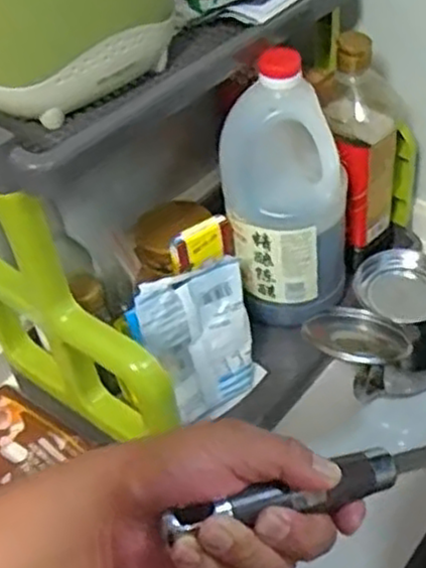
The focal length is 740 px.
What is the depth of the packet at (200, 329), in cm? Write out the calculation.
Endpoints: (168, 277), (214, 416)
Actual span ≈ 13.5 cm
Apparent span = sqrt((214 - 168)^2 + (416 - 277)^2) = 146 px
Depth = focal length * actual span / apparent span = 740 * 13.5 / 146 = 68.4 cm
